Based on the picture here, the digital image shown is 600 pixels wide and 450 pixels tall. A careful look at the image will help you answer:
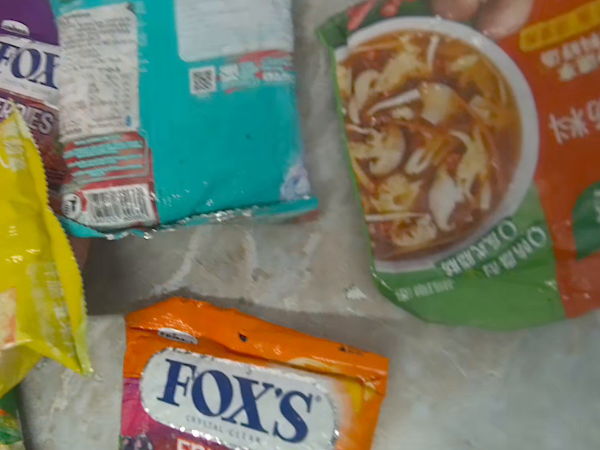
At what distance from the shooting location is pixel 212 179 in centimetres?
18.8

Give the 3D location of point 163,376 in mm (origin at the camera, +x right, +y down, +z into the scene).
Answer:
(-69, 71, 195)

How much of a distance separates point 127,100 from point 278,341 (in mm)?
127

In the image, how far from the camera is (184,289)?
219 mm

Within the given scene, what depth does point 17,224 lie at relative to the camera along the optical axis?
0.597 feet

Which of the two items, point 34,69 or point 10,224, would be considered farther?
point 34,69

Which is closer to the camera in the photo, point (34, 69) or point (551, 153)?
point (551, 153)

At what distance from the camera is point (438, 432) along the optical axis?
0.190 meters

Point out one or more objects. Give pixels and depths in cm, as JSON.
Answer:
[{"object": "loose teal packet", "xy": [188, 74], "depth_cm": 19.3}, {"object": "orange-green soup packet", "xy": [557, 127], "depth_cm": 18.3}]

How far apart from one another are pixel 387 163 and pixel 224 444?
138 millimetres

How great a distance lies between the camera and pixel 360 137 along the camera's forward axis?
0.203m

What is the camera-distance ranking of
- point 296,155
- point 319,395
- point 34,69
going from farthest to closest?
point 34,69
point 296,155
point 319,395

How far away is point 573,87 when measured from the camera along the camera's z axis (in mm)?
183

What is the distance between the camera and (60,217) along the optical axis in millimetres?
189

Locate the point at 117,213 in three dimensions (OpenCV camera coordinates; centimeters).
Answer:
(-8.8, -0.5, 18.8)

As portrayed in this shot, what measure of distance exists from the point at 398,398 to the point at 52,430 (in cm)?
20.1

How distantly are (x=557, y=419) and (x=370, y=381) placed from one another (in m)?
0.071

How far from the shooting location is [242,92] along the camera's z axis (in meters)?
0.193
